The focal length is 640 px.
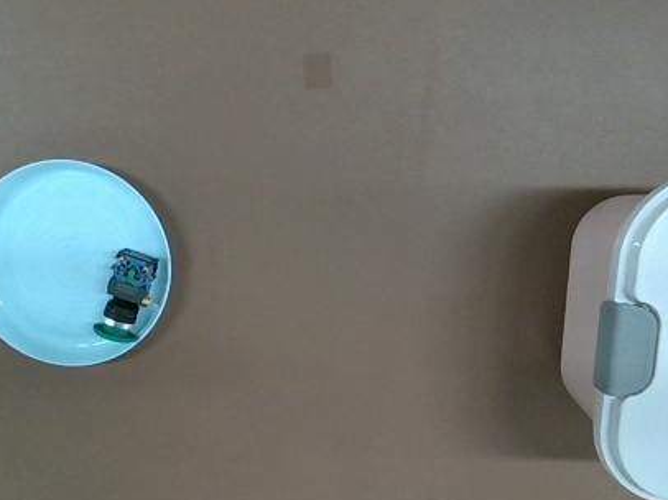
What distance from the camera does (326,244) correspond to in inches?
22.73

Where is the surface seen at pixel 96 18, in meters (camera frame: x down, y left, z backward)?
(-0.198, 0.204, -0.538)

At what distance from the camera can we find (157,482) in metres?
0.597

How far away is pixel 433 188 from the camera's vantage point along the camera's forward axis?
57.7 cm

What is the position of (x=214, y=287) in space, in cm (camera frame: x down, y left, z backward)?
(3.4, 11.0, -57.6)

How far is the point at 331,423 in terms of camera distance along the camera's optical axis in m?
0.600

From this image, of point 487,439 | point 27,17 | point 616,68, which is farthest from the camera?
point 487,439

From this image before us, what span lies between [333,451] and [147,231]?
0.271 m

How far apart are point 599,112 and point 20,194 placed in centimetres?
51.3

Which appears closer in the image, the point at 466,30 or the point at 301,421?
the point at 466,30

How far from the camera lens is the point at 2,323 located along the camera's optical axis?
55.3 cm

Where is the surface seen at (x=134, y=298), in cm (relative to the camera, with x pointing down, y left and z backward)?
(4.2, 17.4, -54.0)

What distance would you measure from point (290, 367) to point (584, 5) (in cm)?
40.5

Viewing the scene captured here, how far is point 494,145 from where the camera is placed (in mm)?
576

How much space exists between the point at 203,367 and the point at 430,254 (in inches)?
9.20

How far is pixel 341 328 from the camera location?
0.589 m

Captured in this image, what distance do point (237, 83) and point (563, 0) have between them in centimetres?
28.4

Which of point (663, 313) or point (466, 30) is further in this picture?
point (466, 30)

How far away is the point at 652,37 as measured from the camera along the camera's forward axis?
0.573 metres

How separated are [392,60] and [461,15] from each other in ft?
0.224

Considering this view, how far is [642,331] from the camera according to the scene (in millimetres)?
445

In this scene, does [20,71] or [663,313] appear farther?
[20,71]

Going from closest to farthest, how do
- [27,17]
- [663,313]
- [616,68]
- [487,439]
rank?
[663,313] → [27,17] → [616,68] → [487,439]
